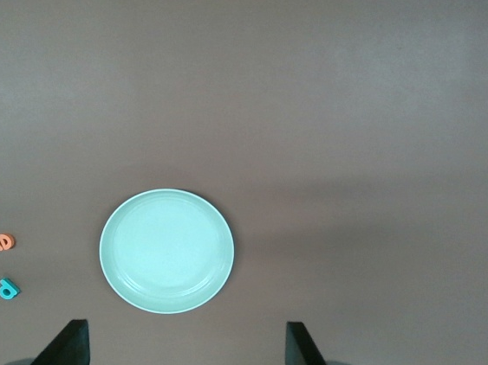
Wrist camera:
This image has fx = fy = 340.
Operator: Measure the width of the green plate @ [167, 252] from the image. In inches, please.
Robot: About 7.9 inches
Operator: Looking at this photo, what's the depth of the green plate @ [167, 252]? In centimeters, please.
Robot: About 52.0 centimeters
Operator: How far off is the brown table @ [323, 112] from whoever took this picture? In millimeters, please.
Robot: About 484 millimeters
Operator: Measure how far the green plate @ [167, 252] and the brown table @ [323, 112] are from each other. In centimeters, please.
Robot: About 31.2 centimeters
